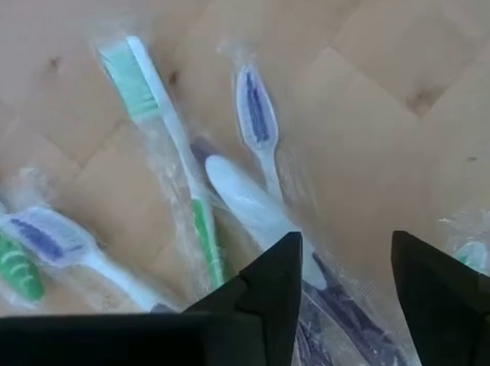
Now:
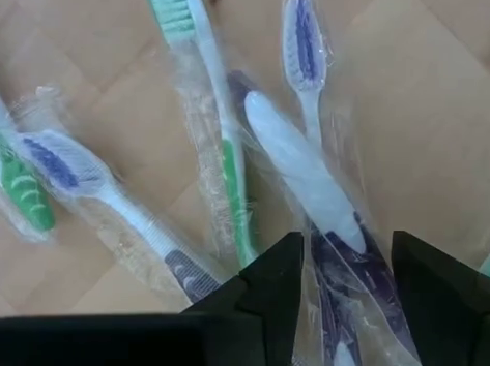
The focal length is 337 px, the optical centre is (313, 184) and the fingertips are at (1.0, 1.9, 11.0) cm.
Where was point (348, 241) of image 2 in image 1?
[309, 279]
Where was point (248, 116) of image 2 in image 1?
[210, 178]
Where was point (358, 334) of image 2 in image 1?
[333, 362]
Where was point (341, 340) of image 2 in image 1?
out of view
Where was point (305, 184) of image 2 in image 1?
[267, 233]
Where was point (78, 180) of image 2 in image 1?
[63, 251]
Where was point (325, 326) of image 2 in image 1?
[302, 357]
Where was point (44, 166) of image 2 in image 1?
[31, 243]
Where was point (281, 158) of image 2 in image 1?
[244, 212]
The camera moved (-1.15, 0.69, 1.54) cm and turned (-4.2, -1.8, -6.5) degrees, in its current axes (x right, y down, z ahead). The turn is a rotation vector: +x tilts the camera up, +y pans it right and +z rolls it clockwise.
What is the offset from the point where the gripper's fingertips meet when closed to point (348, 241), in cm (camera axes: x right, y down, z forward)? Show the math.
Same point in image 1: (309, 279)
Lens distortion: small
Without the rotation = (309, 279) rotated by (4.2, 1.8, 6.5) degrees = (310, 252)
Disparity in x = 310 - 348 = -38 px
Pixels from centre = 310 - 313 = -3 px
Depth = (focal length * move right - pixels from centre * move ahead) / disparity = (337 * (-1.15) - (-3) * 1.54) / (-38) = (-387.55 - (-4.62)) / (-38) = -382.93 / (-38) = 10.1 cm
Right of the camera = (x - centre x) * depth / focal length = (348 - 313) * 10.1 / 337 = 1.0 cm
Down from the camera = (y - centre y) * depth / focal length = (241 - 184) * 10.1 / 337 = 1.7 cm
Offset = (right, down, depth) - fingertips = (1.0, 1.7, 10.1) - (1.0, 1.9, 11.0) = (0.0, -0.2, -0.9) cm
Between the fingers? yes
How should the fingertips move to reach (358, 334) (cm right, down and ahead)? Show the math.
Same point in image 1: (333, 362)
Lens distortion: small
Without the rotation = (333, 362) rotated by (4.2, 1.8, 6.5) degrees = (324, 333)
Disparity in x = 324 - 358 = -34 px
Pixels from centre = 324 - 313 = 11 px
Depth = (focal length * move right - pixels from centre * move ahead) / disparity = (337 * (-1.15) - 11 * 1.54) / (-34) = (-387.55 - 16.94) / (-34) = -404.49 / (-34) = 11.9 cm
Right of the camera = (x - centre x) * depth / focal length = (358 - 313) * 11.9 / 337 = 1.6 cm
Down from the camera = (y - centre y) * depth / focal length = (334 - 184) * 11.9 / 337 = 5.3 cm
Offset = (right, down, depth) - fingertips = (1.6, 5.3, 11.9) - (1.0, 1.9, 11.0) = (0.6, 3.4, 0.9) cm
Between the fingers? no
